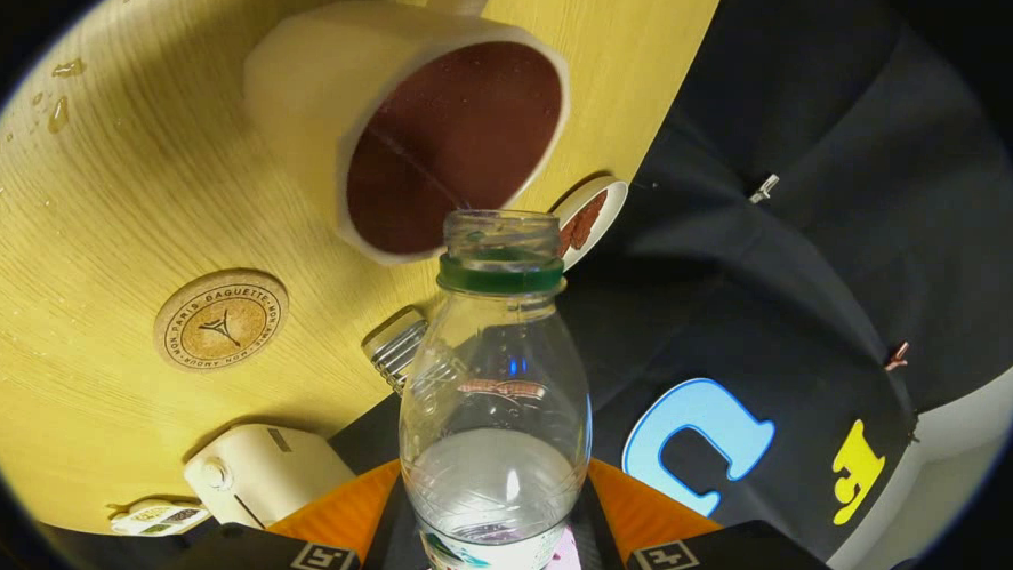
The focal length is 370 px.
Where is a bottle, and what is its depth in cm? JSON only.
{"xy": [493, 428], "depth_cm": 9.3}
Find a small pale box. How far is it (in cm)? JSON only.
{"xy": [265, 472], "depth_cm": 24.7}
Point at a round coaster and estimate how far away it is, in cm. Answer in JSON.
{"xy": [219, 320], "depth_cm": 19.4}
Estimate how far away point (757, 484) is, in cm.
55.5
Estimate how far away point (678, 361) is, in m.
0.661
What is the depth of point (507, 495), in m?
0.093
